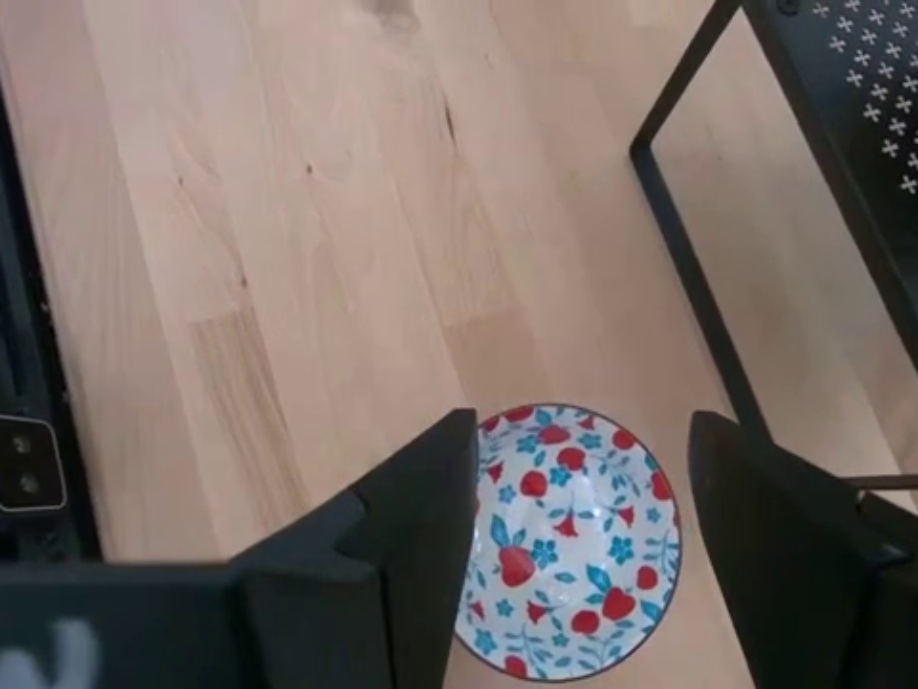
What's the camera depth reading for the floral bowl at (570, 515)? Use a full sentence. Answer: From the viewpoint of this photo, the floral bowl at (570, 515) is 327 millimetres away.
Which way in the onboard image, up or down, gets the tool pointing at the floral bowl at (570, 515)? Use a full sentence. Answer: For the fingers to point right at the floral bowl at (570, 515), the wrist-cam view says move down.
